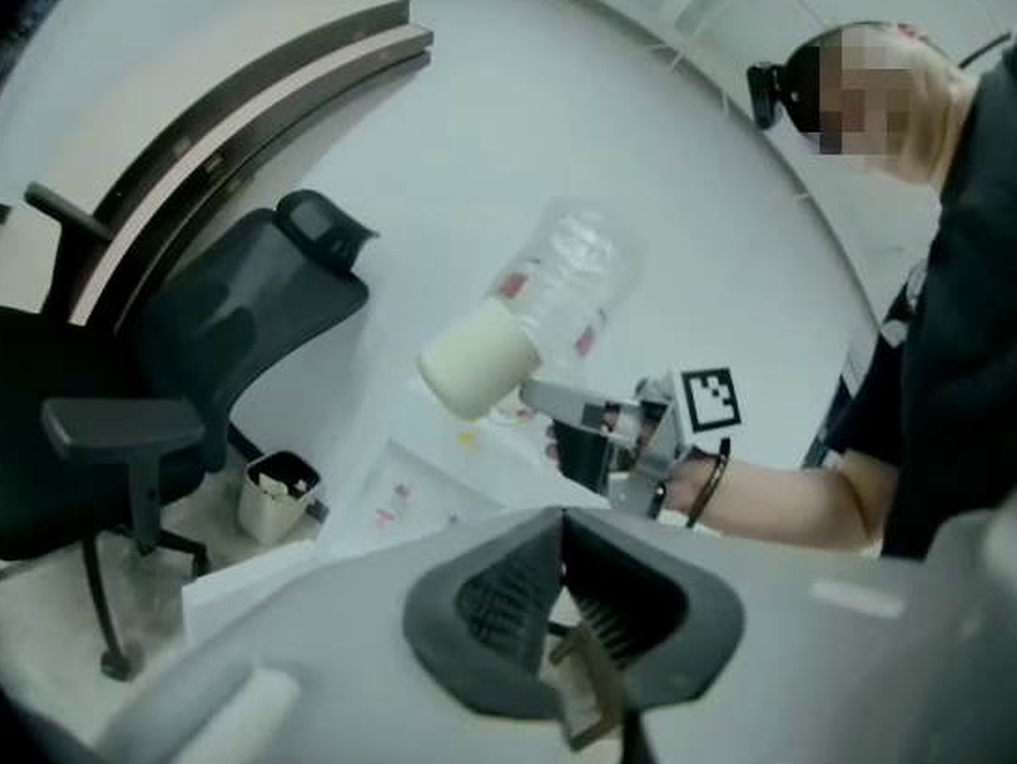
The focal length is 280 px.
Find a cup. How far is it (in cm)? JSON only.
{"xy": [475, 358], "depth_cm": 22.1}
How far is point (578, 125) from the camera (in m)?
0.97
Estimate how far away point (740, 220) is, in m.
1.16
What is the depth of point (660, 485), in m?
0.20
